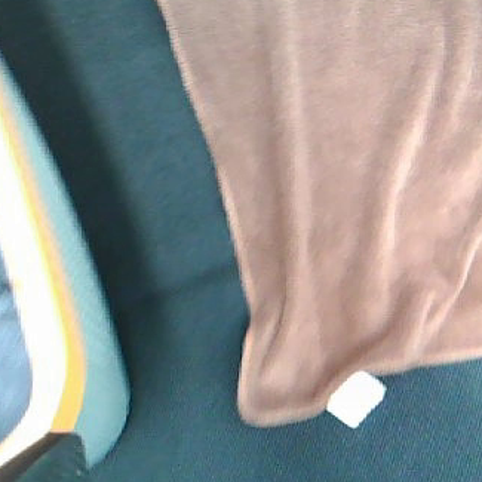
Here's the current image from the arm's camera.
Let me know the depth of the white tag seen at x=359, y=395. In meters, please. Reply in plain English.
The camera is separated from the white tag seen at x=359, y=395 by 0.458 meters.

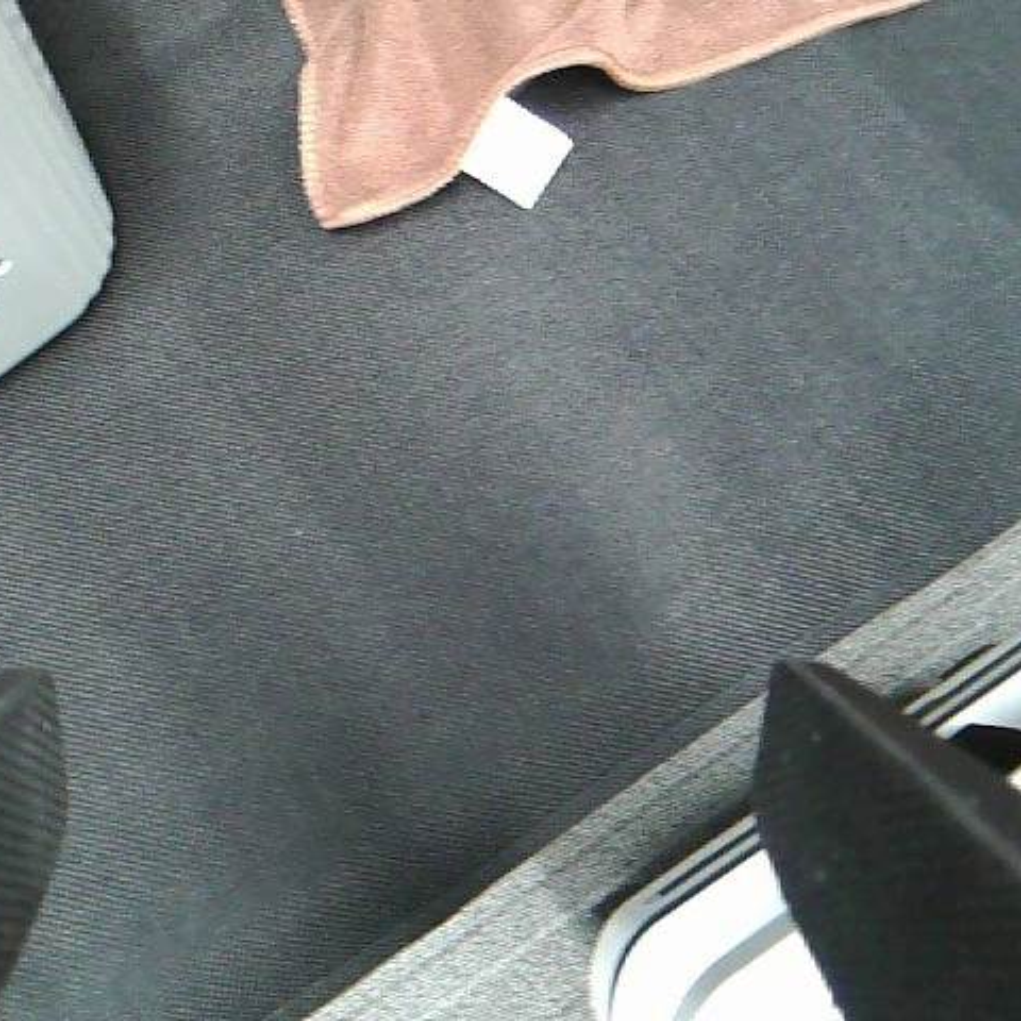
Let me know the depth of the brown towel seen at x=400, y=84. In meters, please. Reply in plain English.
The camera is separated from the brown towel seen at x=400, y=84 by 0.359 meters.

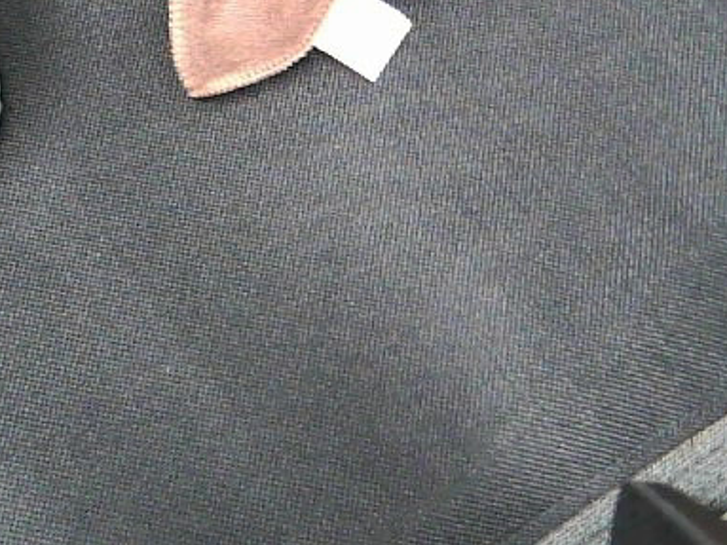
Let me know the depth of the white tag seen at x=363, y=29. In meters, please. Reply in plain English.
The camera is separated from the white tag seen at x=363, y=29 by 0.352 meters.

